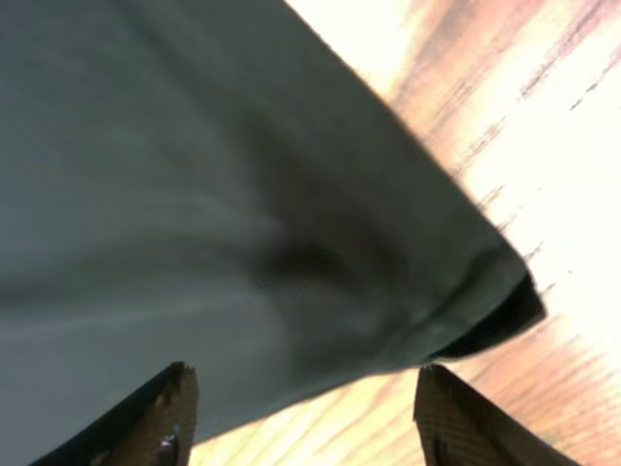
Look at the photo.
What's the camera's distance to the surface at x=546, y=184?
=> 4.0 inches
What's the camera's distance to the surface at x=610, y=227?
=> 4.1 inches
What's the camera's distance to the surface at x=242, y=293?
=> 5.4 inches
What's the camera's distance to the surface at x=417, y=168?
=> 4.1 inches
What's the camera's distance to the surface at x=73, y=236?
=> 5.4 inches
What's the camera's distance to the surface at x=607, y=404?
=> 5.4 inches
